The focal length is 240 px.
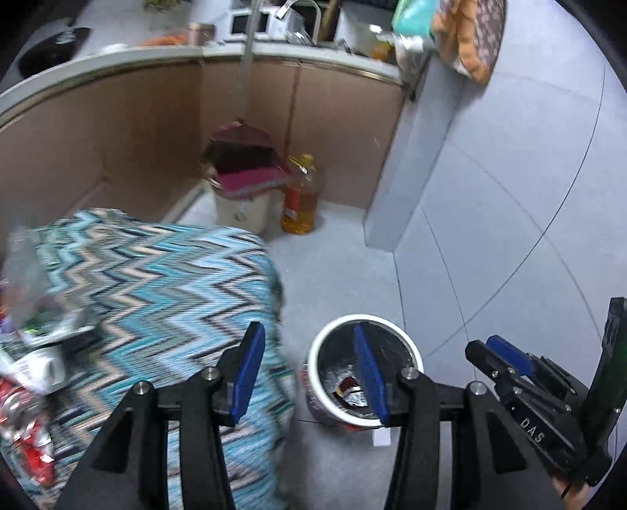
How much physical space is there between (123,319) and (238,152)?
74.5cm

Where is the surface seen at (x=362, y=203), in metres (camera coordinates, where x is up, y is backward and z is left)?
(0.309, -1.181, -0.265)

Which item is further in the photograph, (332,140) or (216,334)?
(332,140)

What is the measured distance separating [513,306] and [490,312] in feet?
0.234

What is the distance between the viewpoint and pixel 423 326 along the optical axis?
0.702 meters

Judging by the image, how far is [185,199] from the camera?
3.447 feet

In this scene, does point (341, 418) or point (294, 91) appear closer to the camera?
point (341, 418)

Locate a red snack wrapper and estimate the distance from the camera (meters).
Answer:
[350, 387], 0.554 meters

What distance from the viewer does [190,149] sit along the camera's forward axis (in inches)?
37.08

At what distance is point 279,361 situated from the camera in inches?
10.20

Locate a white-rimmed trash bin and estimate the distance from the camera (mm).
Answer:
(325,345), 490 mm

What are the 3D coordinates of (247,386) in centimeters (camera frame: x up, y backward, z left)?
(-4.4, -7.7, 2.3)

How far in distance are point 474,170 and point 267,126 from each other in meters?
0.845

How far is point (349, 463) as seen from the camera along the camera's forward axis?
0.479 m

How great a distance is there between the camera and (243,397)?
7.1 centimetres

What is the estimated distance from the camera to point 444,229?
684 mm

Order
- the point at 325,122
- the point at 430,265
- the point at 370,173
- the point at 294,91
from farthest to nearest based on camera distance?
the point at 370,173 > the point at 325,122 > the point at 294,91 > the point at 430,265

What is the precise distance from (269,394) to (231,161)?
802 millimetres

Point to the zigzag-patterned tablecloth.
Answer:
(157,283)

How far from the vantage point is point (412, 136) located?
2.399 feet

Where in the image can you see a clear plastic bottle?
(22, 267)

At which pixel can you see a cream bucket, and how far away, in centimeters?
(243, 214), 89.9 centimeters
